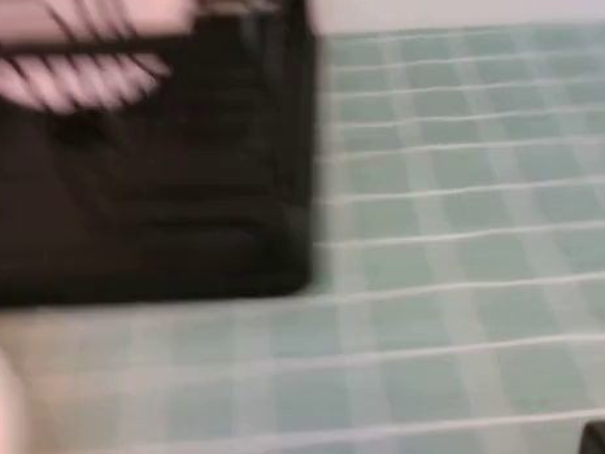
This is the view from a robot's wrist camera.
Can you see whether point (98, 418) or point (400, 29) is farther from the camera? Looks like point (400, 29).
What's the camera depth reading for point (401, 328), in cm? The depth is 34.1 cm.
Which one is closer up, point (94, 308) or point (357, 96)? The closer one is point (94, 308).
